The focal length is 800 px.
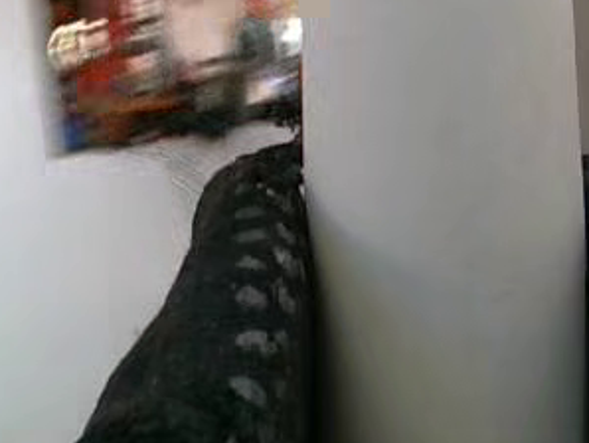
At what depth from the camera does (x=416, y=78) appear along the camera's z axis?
7.0cm

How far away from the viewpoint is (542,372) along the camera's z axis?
0.239ft

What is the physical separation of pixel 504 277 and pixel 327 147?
0.021 meters

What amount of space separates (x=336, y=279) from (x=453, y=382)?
0.047 ft

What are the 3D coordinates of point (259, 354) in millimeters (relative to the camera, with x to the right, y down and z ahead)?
(-2, 10, 62)

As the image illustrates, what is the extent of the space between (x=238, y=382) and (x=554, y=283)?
0.031 m

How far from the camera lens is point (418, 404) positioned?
7.4cm

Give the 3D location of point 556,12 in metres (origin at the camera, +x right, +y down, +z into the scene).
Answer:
(0.025, -0.020, 0.073)

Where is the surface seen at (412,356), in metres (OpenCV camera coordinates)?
(0.011, 0.012, 0.073)

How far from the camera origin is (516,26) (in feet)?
0.229

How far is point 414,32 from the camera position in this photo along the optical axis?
2.75 inches

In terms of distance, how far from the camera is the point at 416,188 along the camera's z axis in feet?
0.234

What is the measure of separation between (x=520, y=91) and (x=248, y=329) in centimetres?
3.2

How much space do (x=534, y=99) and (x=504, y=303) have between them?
0.019 meters

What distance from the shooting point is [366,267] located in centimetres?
7.4

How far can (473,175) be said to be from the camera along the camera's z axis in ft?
0.231

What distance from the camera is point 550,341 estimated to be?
0.073 metres
